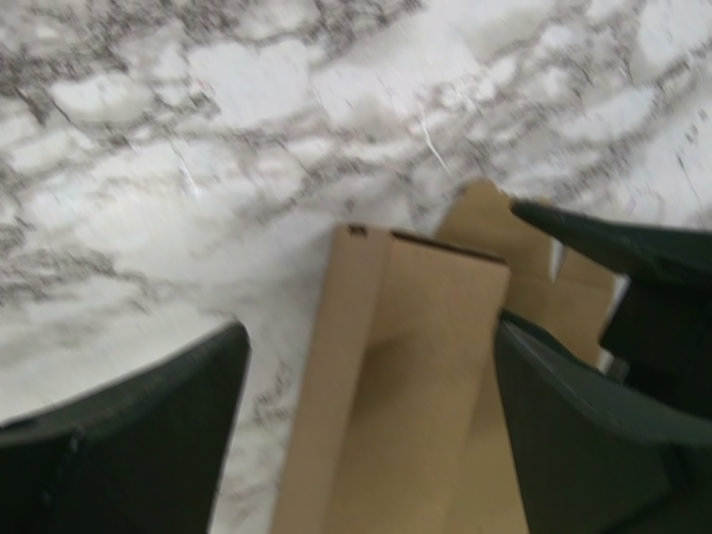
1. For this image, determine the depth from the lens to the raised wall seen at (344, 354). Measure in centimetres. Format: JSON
{"answer_cm": 19.3}
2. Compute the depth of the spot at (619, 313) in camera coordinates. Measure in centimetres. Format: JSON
{"answer_cm": 22.6}
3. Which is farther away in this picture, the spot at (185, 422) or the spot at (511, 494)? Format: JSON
{"answer": "spot at (511, 494)"}
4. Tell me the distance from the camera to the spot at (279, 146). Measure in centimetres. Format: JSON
{"answer_cm": 24.7}
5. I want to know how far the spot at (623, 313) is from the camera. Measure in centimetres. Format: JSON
{"answer_cm": 22.4}
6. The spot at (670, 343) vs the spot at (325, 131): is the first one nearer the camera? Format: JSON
{"answer": true}
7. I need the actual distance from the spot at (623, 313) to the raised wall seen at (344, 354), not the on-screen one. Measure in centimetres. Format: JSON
{"answer_cm": 13.8}
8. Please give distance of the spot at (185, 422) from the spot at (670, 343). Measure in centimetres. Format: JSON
{"answer_cm": 19.2}
